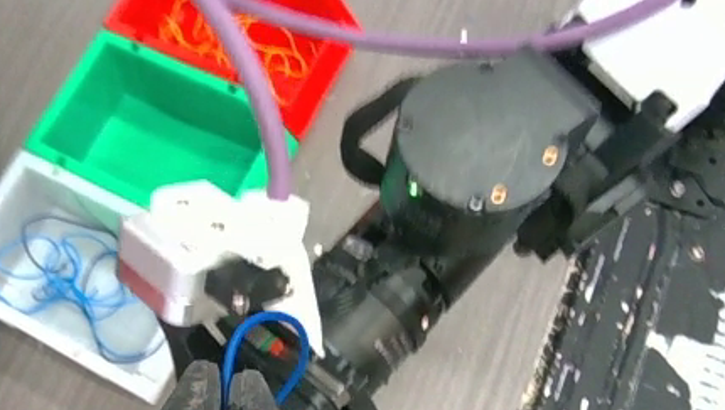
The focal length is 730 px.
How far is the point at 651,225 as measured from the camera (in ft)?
2.10

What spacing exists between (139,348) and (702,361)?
17.13 inches

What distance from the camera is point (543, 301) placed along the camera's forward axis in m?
0.61

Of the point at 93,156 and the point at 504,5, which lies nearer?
the point at 93,156

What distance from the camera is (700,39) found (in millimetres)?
312

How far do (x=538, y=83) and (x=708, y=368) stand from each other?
0.42 m

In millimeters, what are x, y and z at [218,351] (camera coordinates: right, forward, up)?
(-59, 292, -60)

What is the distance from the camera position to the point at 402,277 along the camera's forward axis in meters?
0.30

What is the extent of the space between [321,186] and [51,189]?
0.732 ft

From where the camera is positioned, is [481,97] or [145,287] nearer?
[145,287]

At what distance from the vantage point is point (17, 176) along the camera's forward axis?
0.53m

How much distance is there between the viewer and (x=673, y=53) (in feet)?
1.03

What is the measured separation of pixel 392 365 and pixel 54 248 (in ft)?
1.24

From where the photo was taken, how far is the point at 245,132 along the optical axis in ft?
2.00

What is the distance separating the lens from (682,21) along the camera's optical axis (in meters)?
0.31

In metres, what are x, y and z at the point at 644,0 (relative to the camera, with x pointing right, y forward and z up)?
(0.106, 0.314, 0.077)

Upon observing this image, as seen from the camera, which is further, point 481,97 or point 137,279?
point 481,97

